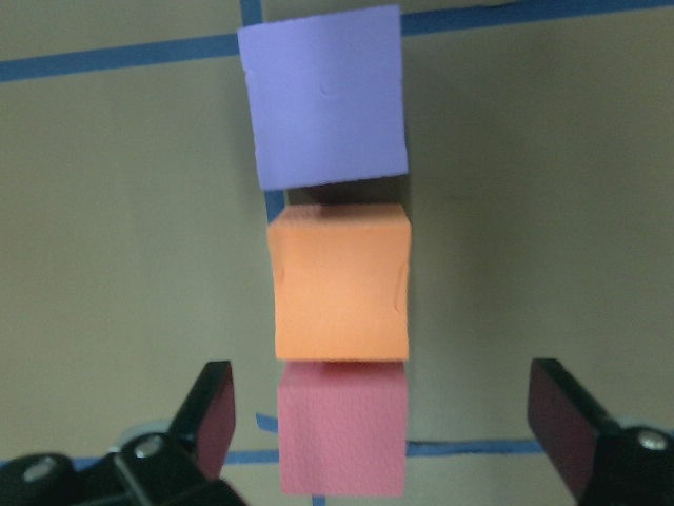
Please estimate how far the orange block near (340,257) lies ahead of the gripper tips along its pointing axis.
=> Approx. 5.1 cm.
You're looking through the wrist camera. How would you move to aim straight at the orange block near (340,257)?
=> Move 1.5 cm left and 2.6 cm up to align with the orange block near (340,257).
